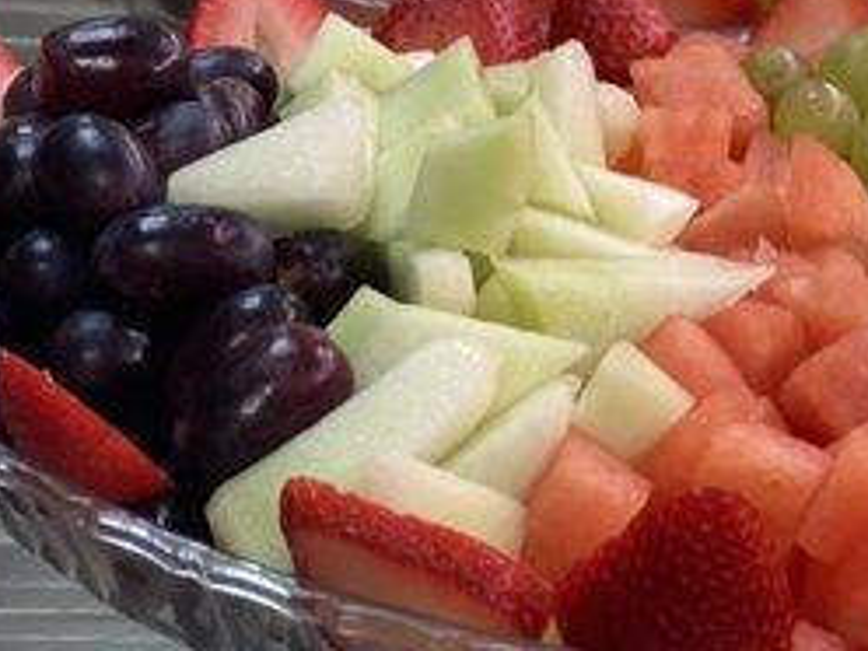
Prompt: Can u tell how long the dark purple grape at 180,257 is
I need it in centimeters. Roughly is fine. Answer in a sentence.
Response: The longest measurement of the dark purple grape at 180,257 is around 3 cm.

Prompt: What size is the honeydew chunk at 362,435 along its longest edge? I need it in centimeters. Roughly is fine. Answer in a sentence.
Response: Taking its longest dimension, the honeydew chunk at 362,435 measures about 5 cm.

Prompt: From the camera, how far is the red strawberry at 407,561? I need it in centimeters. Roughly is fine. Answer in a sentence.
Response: The depth at the red strawberry at 407,561 is 60 cm.

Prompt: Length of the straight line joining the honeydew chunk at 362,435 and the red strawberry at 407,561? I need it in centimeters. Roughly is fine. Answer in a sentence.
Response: From the honeydew chunk at 362,435 to the red strawberry at 407,561 it is 3 cm.

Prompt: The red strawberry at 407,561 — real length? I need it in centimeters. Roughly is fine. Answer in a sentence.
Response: The maximum extent of the red strawberry at 407,561 is roughly 4 cm.

